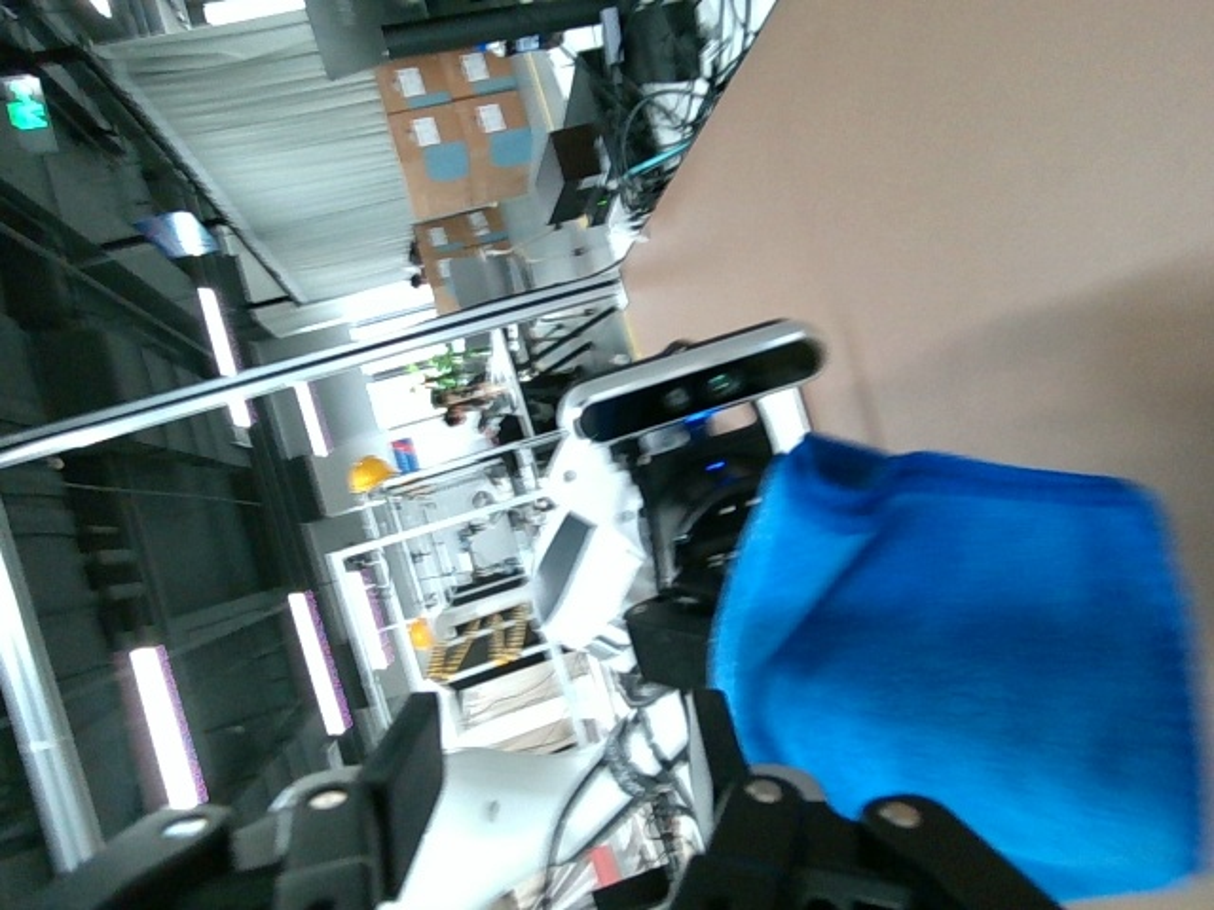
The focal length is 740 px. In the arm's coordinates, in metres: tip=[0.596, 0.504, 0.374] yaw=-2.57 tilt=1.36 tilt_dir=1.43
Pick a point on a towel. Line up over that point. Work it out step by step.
Towel: pixel (949, 666)
Going straight down, the gripper lands at: (1137, 523)
Error right in the image ~ 0.014 m, ignoring height (the point only appears left of the landing spot because of the viewpoint)
Error up in the image ~ -0.019 m
Image right, in the arm's axes = (cos(yaw), sin(yaw)) = (cos(-2.57), sin(-2.57)) = (-0.841, -0.541)
Image up, in the arm's axes = (-sin(yaw), cos(yaw)) = (0.541, -0.841)
Move = error right * image right + error up * image up = 0.014 * (-0.841, -0.541) + (-0.019) * (0.541, -0.841) = (-0.022, 0.008) m
New position = tip + move = (0.596, 0.504) + (-0.022, 0.008) = (0.574, 0.512) m
Distance to move = sqrt((-0.022)**2 + 0.008**2) = 0.023 m
Lined up before moving (within 0.02 m)? 0.023 >= 0.02, so no
